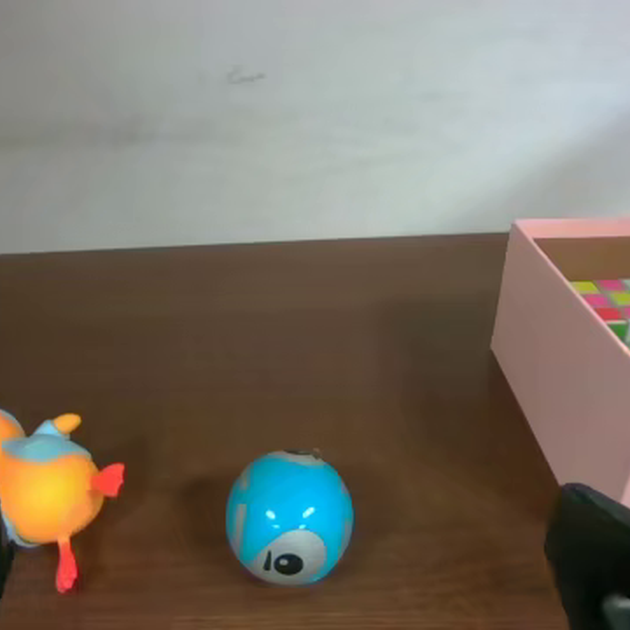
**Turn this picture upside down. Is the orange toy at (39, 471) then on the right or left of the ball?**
right

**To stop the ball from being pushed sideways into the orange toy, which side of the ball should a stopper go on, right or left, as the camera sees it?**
left

